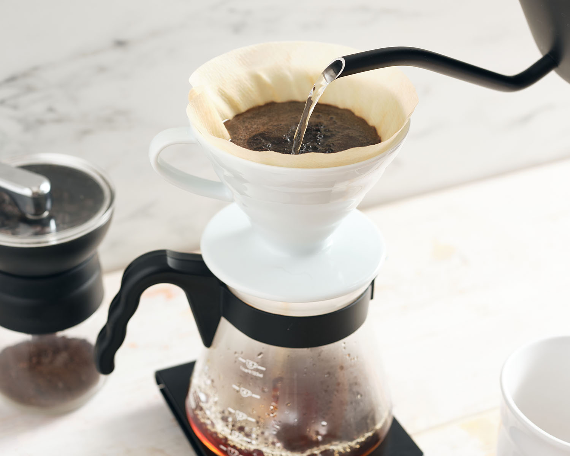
How big is the white ceramic dripper at x=284, y=222 along its longest side?
13.1 centimeters
In three-dimensional space, how far apart are the paper coffee filter at x=295, y=84 and the gooseneck kettle spout at x=444, y=67?
9.7 centimeters
Please estimate the real-world length of the paper coffee filter at x=295, y=84, taking its longest visible dimension.
12.1 centimeters
